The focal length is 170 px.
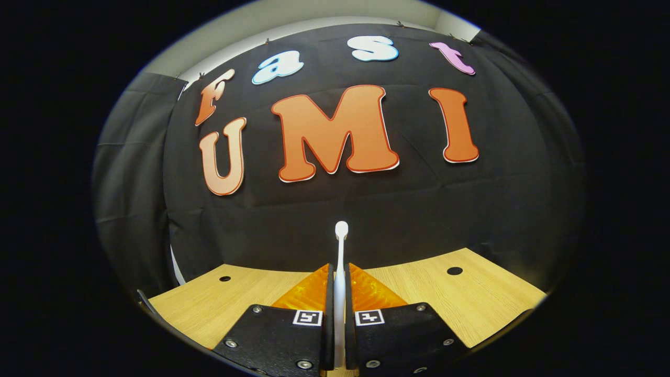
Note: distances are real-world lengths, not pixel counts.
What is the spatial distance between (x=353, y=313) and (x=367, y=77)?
0.58 meters

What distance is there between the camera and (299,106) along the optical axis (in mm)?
428

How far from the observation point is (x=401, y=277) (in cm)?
43.4

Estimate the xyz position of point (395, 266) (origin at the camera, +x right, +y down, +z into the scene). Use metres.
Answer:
(0.207, 0.290, 0.505)

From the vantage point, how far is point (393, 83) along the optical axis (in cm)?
38.5

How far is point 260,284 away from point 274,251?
0.15 m

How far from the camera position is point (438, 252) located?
481 millimetres

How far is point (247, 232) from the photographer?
0.53m

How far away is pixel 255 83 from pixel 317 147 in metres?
0.40

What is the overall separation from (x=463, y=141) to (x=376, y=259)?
526mm

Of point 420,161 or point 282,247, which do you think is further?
point 282,247

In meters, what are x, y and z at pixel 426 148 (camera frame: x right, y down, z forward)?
(0.260, -0.145, 0.418)

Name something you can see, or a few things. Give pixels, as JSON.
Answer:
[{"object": "toothbrush", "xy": [339, 251]}]

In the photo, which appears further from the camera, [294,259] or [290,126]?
[294,259]

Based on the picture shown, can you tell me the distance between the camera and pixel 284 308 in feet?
0.21

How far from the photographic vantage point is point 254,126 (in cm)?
45.5

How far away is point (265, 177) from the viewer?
19.05 inches
